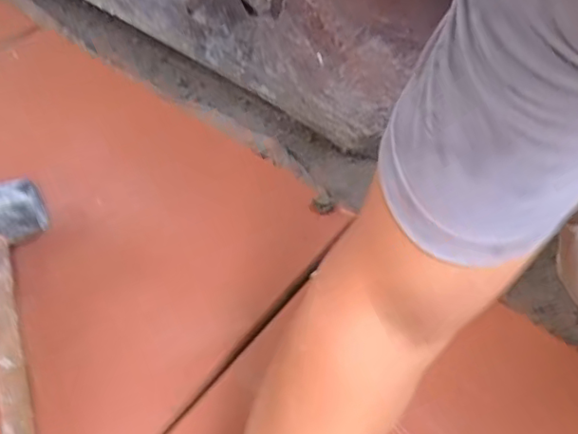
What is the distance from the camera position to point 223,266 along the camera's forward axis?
593mm

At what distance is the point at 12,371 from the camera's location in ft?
1.574

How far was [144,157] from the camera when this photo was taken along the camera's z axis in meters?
0.680

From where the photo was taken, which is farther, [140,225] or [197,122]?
[197,122]

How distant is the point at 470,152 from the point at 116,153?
0.518 m

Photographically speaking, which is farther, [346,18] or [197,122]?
[197,122]

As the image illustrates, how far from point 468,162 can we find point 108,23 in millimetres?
720

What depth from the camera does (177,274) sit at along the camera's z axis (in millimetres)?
579

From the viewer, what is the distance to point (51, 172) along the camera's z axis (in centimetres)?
63.7

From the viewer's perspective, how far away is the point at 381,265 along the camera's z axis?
0.307m

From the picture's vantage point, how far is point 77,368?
50.3 cm

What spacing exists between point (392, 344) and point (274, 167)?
393mm

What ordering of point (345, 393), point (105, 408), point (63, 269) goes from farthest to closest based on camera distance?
point (63, 269) → point (105, 408) → point (345, 393)

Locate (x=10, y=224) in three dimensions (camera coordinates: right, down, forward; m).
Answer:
(-0.261, 0.007, 0.553)

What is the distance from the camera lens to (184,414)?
49.1 centimetres

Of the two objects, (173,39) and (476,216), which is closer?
(476,216)

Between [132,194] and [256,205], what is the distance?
0.136 m

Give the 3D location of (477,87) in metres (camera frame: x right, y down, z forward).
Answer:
(0.072, -0.049, 0.232)

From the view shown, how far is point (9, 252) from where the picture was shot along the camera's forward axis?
1.849ft

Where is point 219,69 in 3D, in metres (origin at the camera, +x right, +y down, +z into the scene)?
(-0.086, -0.182, 0.746)

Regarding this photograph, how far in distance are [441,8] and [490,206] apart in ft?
1.135

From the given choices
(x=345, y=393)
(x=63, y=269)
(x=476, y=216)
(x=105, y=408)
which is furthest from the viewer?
(x=63, y=269)

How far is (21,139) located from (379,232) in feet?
1.651
